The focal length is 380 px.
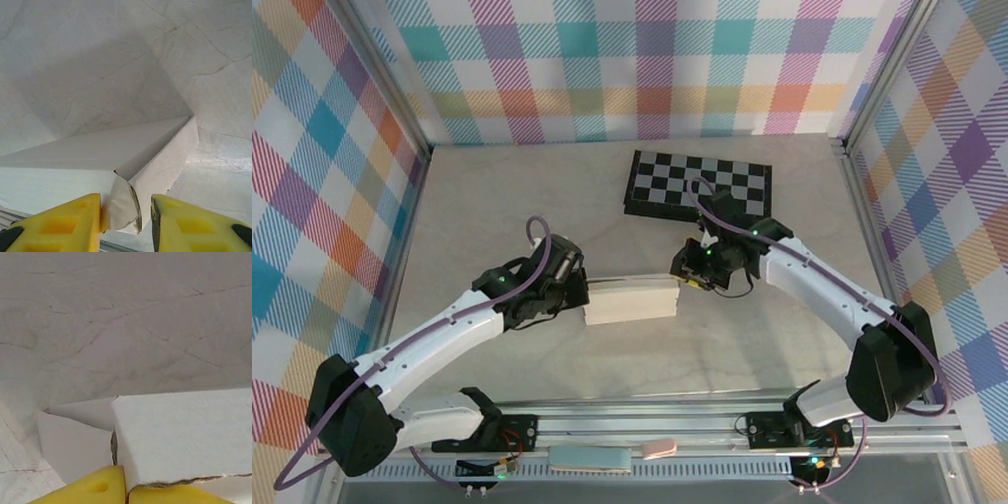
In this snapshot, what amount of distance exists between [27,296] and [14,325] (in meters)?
0.018

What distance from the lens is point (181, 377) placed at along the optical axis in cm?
24.2

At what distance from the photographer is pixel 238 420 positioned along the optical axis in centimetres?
9.9

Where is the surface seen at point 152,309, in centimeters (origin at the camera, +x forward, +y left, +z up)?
(23.4, -1.7, 4.2)

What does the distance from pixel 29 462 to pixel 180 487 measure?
0.149m

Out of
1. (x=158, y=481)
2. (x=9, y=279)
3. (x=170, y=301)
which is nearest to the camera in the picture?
(x=158, y=481)

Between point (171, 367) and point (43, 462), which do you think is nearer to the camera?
point (43, 462)

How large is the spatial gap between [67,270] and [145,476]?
161 millimetres

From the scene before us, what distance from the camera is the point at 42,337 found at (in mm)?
212

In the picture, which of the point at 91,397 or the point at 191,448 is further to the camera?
the point at 91,397

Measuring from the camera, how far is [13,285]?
0.672ft

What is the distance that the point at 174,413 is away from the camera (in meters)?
0.095

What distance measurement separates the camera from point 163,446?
0.087 m

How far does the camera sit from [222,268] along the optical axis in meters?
0.249

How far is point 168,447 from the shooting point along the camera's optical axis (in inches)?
3.44

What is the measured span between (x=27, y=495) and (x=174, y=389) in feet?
0.345

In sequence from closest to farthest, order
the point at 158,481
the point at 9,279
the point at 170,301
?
the point at 158,481 → the point at 9,279 → the point at 170,301

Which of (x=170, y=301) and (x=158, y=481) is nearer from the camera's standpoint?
(x=158, y=481)

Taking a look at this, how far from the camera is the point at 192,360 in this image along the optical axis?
0.802 feet

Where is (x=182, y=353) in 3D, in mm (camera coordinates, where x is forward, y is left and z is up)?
(242, -36, 16)

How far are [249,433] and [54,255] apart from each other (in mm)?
159

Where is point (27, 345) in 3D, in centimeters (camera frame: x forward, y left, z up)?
(20.9, 5.4, 1.8)

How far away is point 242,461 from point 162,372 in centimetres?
14.9
